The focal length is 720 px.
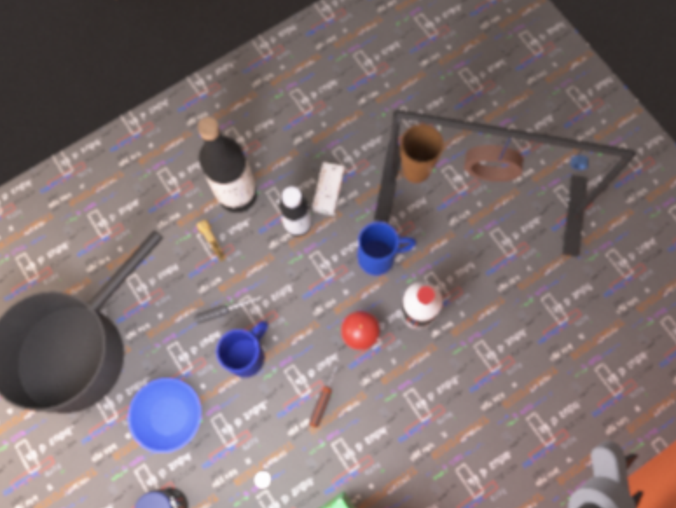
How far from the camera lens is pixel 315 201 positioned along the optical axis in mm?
1353

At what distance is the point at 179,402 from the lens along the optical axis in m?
1.281

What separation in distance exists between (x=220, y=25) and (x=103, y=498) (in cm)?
157.9

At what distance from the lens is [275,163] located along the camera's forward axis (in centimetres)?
140.5

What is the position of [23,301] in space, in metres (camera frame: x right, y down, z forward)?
(-0.534, 0.080, 1.228)

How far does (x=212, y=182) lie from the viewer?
123.7cm

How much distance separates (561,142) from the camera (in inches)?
42.48

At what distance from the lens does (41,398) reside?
4.225ft

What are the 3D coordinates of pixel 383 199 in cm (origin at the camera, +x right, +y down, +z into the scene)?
(8.6, -10.3, 136.6)

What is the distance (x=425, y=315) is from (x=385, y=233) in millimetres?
177

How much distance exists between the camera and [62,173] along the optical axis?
4.620 ft

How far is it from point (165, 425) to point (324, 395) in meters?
0.284

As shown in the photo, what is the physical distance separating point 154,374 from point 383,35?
31.87 inches

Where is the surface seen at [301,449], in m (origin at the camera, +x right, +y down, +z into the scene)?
(-0.064, 0.340, 1.258)

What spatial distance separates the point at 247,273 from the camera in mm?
1346

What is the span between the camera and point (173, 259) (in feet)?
4.450
